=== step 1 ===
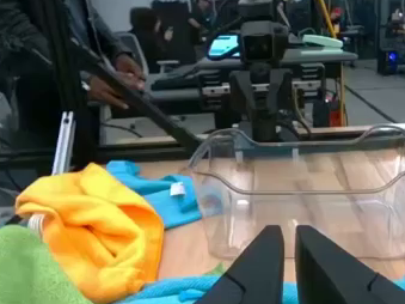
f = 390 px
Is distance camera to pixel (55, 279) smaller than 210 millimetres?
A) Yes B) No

B) No

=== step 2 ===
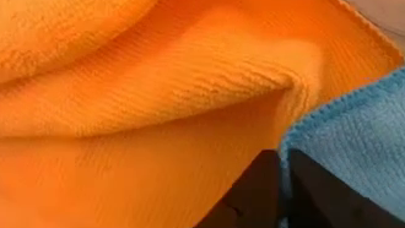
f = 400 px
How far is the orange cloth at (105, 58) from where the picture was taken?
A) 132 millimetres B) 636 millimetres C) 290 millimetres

A) 132 millimetres

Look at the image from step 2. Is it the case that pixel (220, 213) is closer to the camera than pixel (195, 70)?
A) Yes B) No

A) Yes

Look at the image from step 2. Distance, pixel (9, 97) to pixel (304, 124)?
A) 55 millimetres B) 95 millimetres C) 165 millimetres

B) 95 millimetres

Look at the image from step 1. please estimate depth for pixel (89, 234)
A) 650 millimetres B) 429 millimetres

B) 429 millimetres

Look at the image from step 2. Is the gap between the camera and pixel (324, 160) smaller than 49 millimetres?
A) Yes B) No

B) No

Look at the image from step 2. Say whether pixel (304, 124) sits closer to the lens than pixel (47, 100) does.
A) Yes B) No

A) Yes

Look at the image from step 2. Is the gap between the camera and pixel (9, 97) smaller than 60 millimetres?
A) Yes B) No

B) No

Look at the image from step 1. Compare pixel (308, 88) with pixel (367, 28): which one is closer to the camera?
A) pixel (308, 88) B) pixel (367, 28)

A) pixel (308, 88)

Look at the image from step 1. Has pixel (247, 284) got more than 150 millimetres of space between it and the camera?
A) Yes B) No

B) No

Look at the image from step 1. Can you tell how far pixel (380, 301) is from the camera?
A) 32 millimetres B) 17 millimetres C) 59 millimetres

C) 59 millimetres

